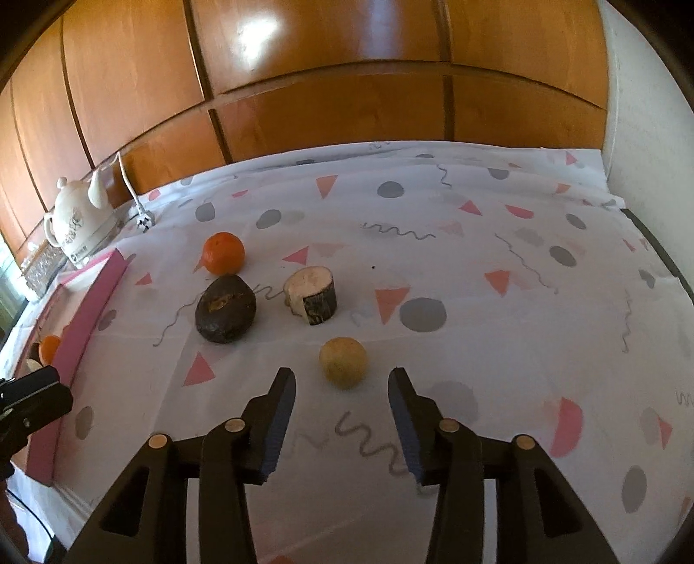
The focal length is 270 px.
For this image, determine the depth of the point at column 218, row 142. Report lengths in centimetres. 37.4
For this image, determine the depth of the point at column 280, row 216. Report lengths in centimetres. 27.5
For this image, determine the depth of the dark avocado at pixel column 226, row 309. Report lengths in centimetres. 16.0
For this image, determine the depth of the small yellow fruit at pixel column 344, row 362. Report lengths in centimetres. 12.8
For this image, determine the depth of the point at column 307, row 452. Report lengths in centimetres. 11.4
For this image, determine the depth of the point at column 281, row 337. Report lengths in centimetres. 16.7
